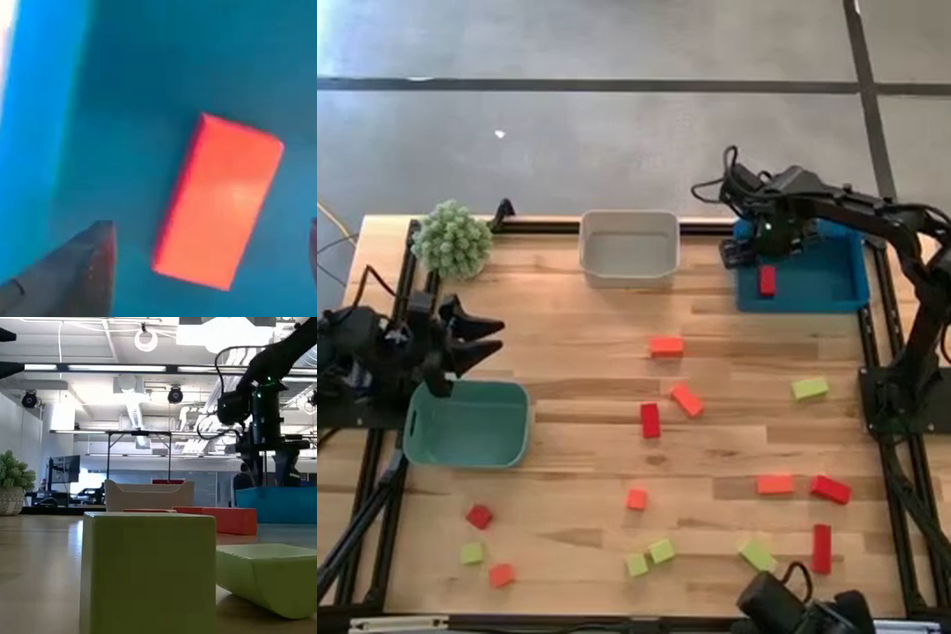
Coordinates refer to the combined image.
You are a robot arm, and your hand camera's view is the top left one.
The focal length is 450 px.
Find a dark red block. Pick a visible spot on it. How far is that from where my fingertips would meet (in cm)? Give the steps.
Where the fingertips would meet: pixel (219, 236), depth ≈ 10.9 cm
Dark red block: pixel (217, 202), depth ≈ 16.8 cm
Forward = object depth - fingertip depth = 16.8 - 10.9 = 5.9 cm
Right of the fingertips ≈ 0.5 cm
Down from the fingertips ≈ -0.3 cm
Total distance = sqrt(forward^2 + right^2 + down^2) = sqrt(5.9^2 + 0.5^2 + (-0.3)^2) = 5.9 cm
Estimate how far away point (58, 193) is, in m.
0.177
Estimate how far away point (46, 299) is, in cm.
6.7
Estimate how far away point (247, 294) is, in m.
0.199
